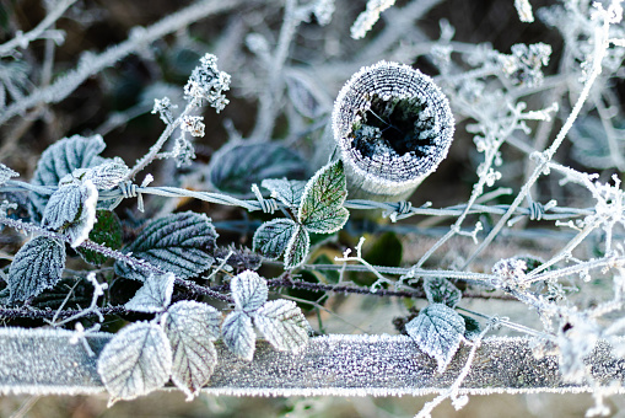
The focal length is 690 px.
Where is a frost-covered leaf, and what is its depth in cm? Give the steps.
Pixel: (173, 246)
Endpoints: (116, 263), (216, 232)
Span in pixels = sqrt((216 - 116)**2 + (263 - 232)**2) = 105 px
Real span ~ 5.6 cm
Depth = focal length * real span / span in pixels = 690 * 5.6 / 105 = 36.8 cm
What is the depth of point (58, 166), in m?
0.382
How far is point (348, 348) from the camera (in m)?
0.348
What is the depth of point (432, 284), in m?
0.382
